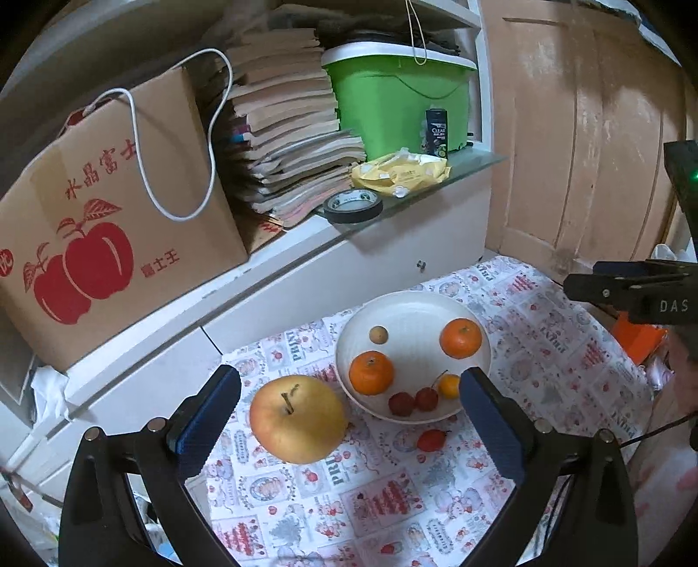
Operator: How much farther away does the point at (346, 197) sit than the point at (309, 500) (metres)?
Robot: 0.215
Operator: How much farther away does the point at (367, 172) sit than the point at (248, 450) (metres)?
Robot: 0.154
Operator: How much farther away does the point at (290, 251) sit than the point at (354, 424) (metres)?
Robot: 0.102
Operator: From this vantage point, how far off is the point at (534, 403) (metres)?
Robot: 0.239
